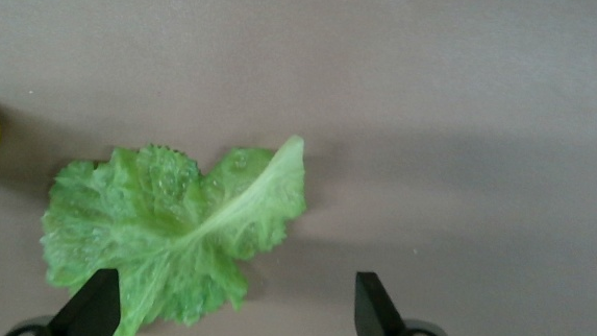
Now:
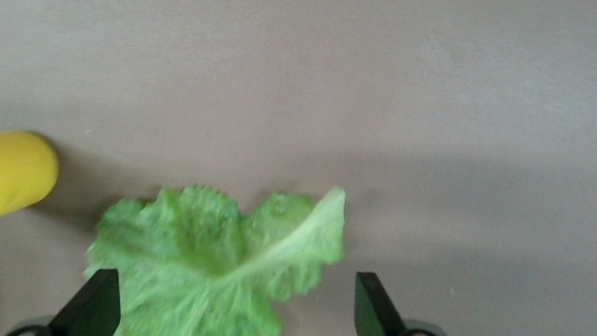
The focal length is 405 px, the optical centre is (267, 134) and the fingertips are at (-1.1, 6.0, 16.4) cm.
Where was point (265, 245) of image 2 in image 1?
[225, 202]
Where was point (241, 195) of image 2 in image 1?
[201, 153]
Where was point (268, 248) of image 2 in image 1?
[228, 204]
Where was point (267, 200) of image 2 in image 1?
[227, 157]
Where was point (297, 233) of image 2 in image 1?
[256, 185]
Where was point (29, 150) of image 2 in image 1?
out of view
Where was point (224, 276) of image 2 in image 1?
[184, 235]
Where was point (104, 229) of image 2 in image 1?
[59, 193]
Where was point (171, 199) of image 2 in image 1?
[126, 160]
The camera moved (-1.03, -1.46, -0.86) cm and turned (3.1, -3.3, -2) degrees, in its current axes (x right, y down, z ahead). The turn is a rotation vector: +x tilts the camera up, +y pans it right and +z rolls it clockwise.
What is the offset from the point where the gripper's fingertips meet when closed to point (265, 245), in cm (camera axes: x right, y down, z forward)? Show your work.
Same point in image 1: (225, 202)
Lens distortion: small
With the camera's turn undone = (225, 202) rotated by (-3.1, 3.3, 2) degrees = (245, 223)
Parallax in y = 223 − 245 = -22 px
Pixels from centre = 223 − 134 = 89 px
Depth = (focal length × move down − pixels from centre × move ahead) ÷ parallax = (405 × (-1.46) − 89 × (-0.86)) ÷ (-22) = (-591.3 − (-76.54)) ÷ (-22) = -514.76 ÷ (-22) = 23.4 cm
Right of the camera = (x − centre x) × depth ÷ focal length = (265 − 267) × 23.4 ÷ 405 = -0.1 cm
Down from the camera = (y − centre y) × depth ÷ focal length = (245 − 134) × 23.4 ÷ 405 = 6.4 cm
From the fingertips = (right, down, depth) − fingertips = (-0.1, 6.4, 23.4) − (-1.1, 6.0, 16.4) = (1.0, 0.4, 7.0) cm
Between the fingers? no
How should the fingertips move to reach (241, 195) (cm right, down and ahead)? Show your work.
Same point in image 1: (201, 153)
Lens distortion: small
With the camera's turn undone = (201, 153) rotated by (-3.1, 3.3, 2) degrees = (224, 173)
Parallax in y = 173 − 195 = -22 px
Pixels from centre = 173 − 134 = 39 px
Depth = (focal length × move down − pixels from centre × move ahead) ÷ parallax = (405 × (-1.46) − 39 × (-0.86)) ÷ (-22) = (-591.3 − (-33.54)) ÷ (-22) = -557.76 ÷ (-22) = 25.4 cm
Right of the camera = (x − centre x) × depth ÷ focal length = (241 − 267) × 25.4 ÷ 405 = -1.6 cm
Down from the camera = (y − centre y) × depth ÷ focal length = (195 − 134) × 25.4 ÷ 405 = 3.8 cm
From the fingertips = (right, down, depth) − fingertips = (-1.6, 3.8, 25.4) − (-1.1, 6.0, 16.4) = (-0.5, -2.2, 9.0) cm
Between the fingers? no
